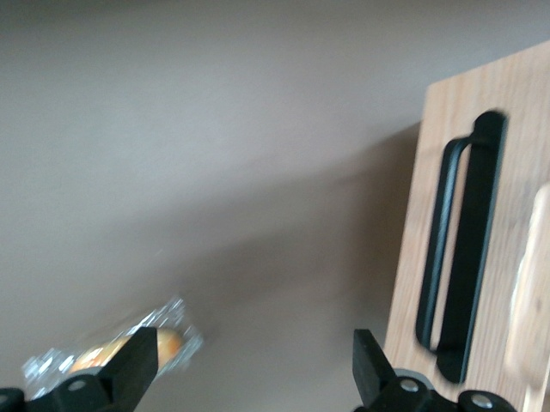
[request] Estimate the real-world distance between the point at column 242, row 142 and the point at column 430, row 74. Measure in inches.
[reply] approximately 12.1 inches
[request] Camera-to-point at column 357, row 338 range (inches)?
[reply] approximately 5.4 inches
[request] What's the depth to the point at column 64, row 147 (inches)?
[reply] approximately 15.9 inches
